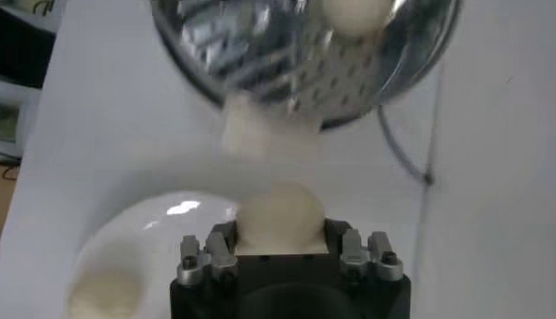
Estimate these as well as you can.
<question>What distance is the held baozi located at (282, 215) from the camera at? Round it. Tell me briefly.</question>
<answer>I'd say 22 cm.</answer>
<question>depth from camera for the point at (1, 94)
Round it. Tell me briefly.</question>
<answer>Somewhere near 85 cm.</answer>
<question>what depth is the point at (503, 42) at
Round it. Tell me briefly.</question>
<answer>About 55 cm from the camera.</answer>
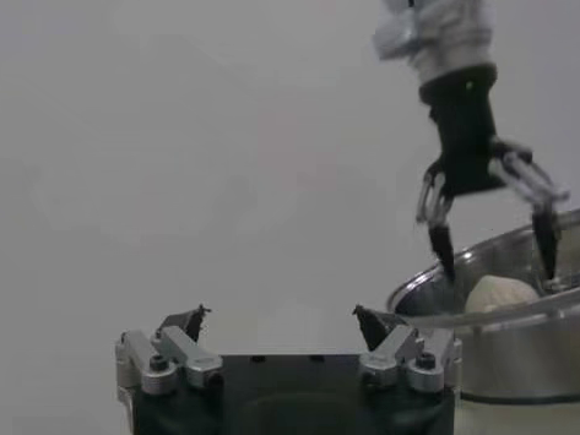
<question>What distance is the point at (574, 425) from the camera at? Round it. Tell me briefly.</question>
<answer>I'd say 30 cm.</answer>
<question>depth from camera for the steamer located at (564, 344)
Round it. Tell me briefly.</question>
<answer>Somewhere near 29 cm.</answer>
<question>what depth is the point at (563, 261) at
Round it. Tell me briefly.</question>
<answer>About 50 cm from the camera.</answer>
